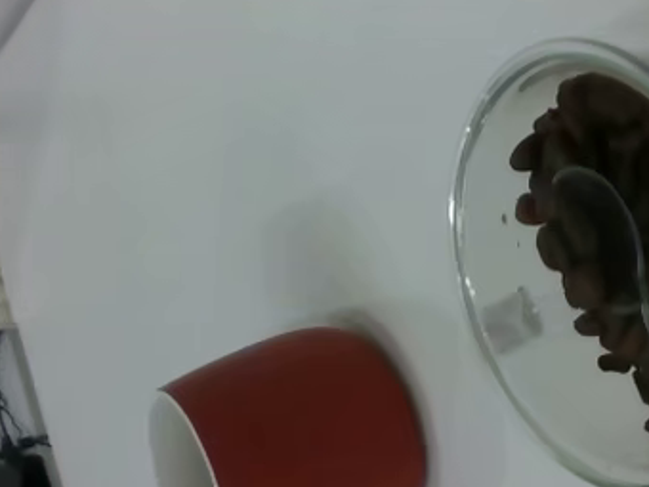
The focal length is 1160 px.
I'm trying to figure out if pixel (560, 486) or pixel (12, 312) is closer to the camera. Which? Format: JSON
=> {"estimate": "pixel (560, 486)"}
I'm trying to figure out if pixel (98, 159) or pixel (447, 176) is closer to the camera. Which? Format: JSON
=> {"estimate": "pixel (447, 176)"}
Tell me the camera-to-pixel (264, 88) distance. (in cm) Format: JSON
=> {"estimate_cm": 48.8}
